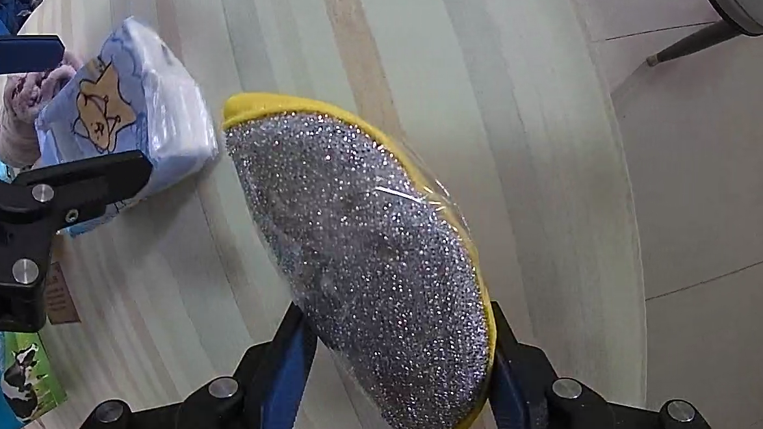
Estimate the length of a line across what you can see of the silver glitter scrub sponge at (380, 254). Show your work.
True size ≈ 4.5 cm
Edge pixels: (296, 302), (457, 212)
Apparent size = √((457 - 296)² + (302 - 212)²) = 184 px
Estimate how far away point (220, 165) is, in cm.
16.5
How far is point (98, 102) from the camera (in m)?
0.142
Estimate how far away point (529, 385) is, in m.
0.076
